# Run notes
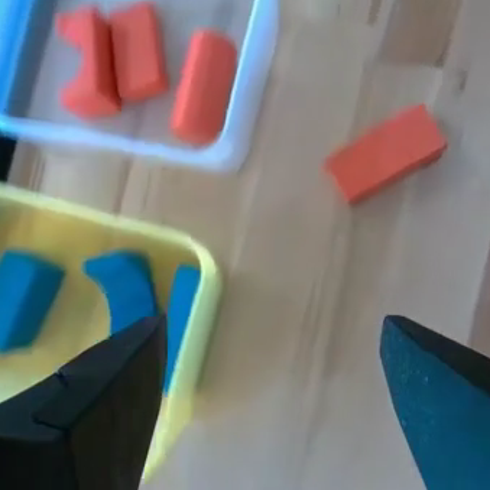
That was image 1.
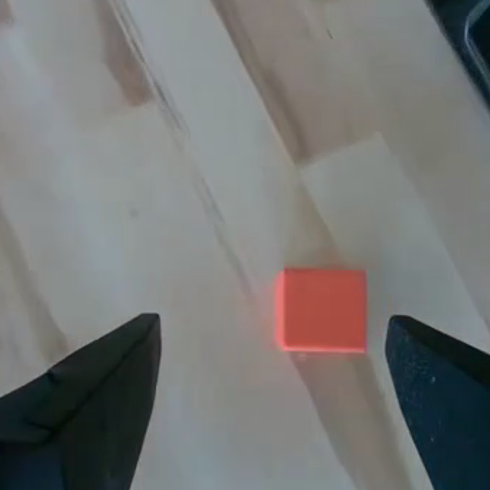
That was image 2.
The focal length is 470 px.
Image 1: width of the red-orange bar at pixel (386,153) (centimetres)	3.2
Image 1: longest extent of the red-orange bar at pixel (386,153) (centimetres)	6.1
